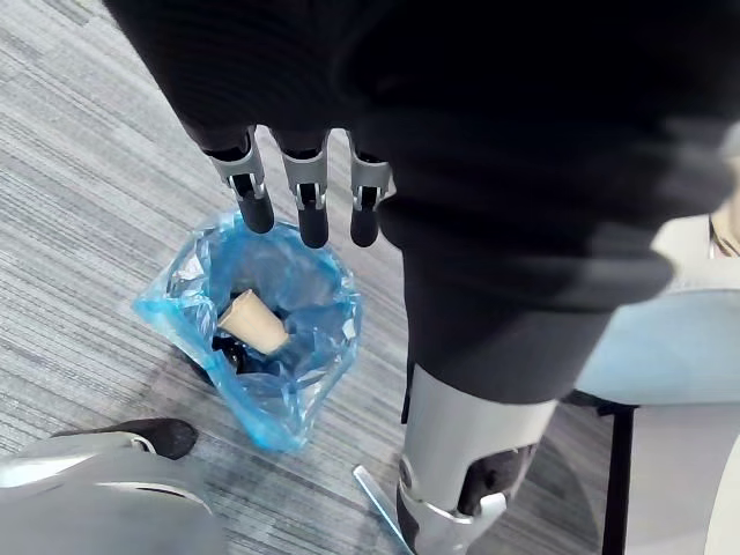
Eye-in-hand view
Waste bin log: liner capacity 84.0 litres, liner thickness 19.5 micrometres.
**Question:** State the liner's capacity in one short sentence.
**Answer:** The liner's capacity is 84.0 litres.

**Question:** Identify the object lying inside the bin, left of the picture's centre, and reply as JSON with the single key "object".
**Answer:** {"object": "paper cup"}

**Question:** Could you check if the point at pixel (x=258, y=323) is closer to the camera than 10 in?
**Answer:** No.

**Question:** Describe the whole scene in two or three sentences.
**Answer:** A robot hand with black and silver fingers reaches over a lined waste bin that has some rubbish in it. The bin stands on a grey, streaky carpet. Part of what looks like a chair or other furniture, in pale blue and white, is visible at the right edge.

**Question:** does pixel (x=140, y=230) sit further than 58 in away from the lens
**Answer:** No.

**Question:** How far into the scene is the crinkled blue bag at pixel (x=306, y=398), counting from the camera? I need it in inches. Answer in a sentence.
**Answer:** I'd say 19.0 in.

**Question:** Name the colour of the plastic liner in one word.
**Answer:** Blue

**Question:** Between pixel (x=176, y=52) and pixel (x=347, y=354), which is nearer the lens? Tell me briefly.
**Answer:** Should be pixel (x=176, y=52).

